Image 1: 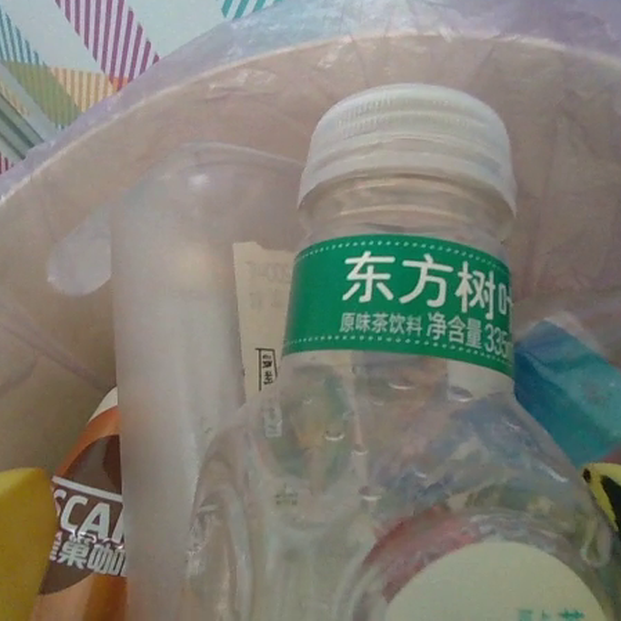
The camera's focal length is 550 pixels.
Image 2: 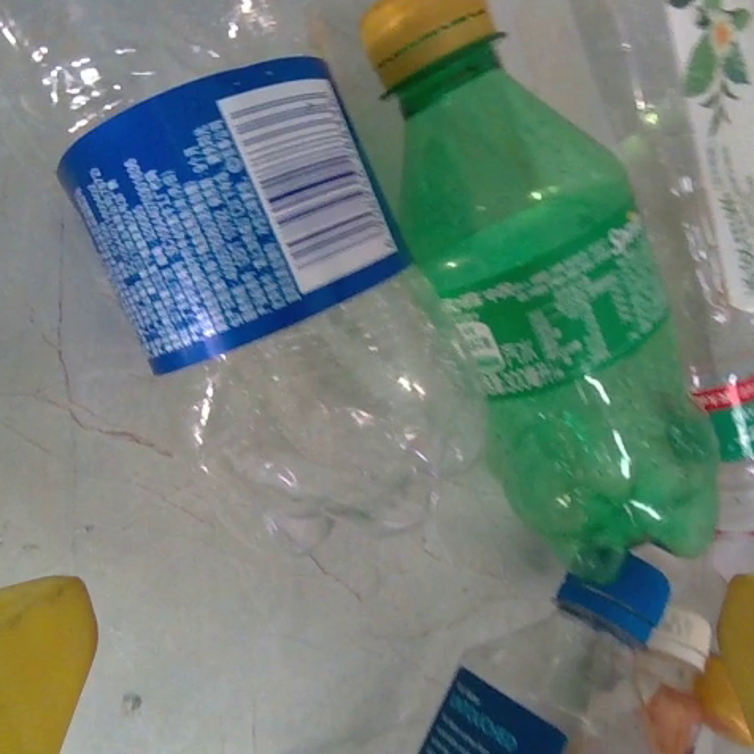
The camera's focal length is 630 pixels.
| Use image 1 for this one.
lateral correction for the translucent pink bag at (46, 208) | 3.6 inches left. |
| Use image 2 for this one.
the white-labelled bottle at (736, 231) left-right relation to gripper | Right. |
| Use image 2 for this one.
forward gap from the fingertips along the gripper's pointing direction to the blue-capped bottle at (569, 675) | 1.9 inches. |
